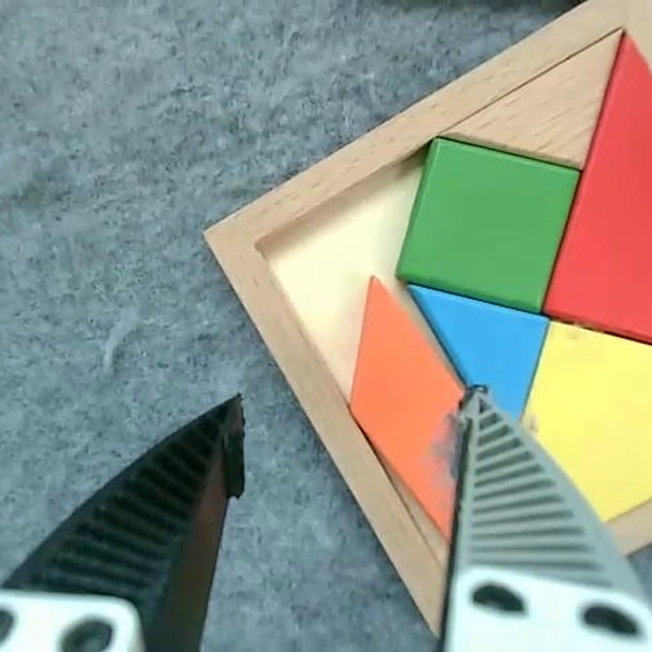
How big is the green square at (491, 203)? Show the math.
Actual size ~ 3.5 cm
Opposite edges: (468, 297), (505, 152)
Apparent size = sqrt((505 - 468)**2 + (297 - 152)**2) = 150 px
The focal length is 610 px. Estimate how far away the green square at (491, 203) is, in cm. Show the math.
Depth = focal length * actual size / apparent size = 610 * 3.5 / 150 = 14.2 cm
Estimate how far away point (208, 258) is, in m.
0.163
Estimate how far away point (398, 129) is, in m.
0.150
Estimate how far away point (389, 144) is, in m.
0.150
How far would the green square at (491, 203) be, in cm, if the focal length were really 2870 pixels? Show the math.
Depth = focal length * actual size / apparent size = 2870 * 3.5 / 150 = 67.0 cm
